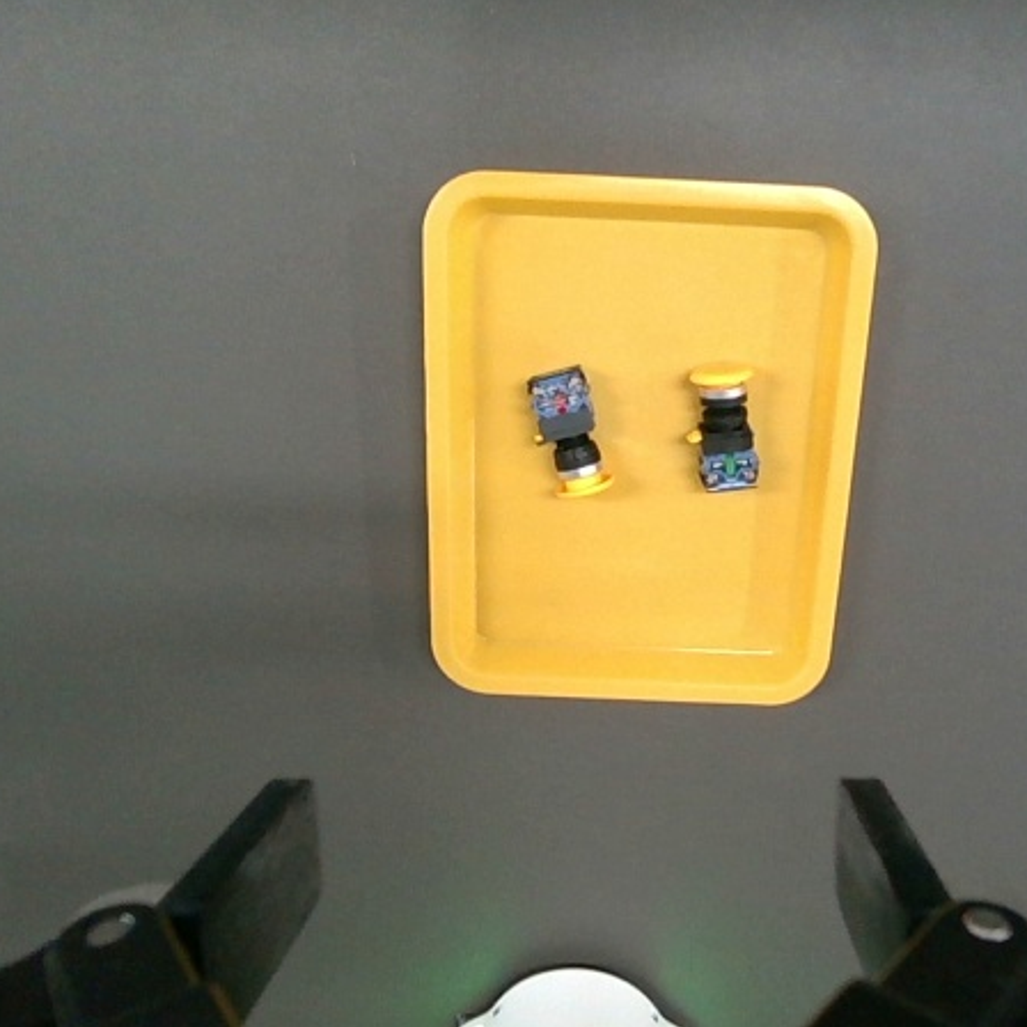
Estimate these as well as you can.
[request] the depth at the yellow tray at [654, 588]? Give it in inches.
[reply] 23.8 inches
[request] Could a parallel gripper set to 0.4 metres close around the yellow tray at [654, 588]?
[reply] yes
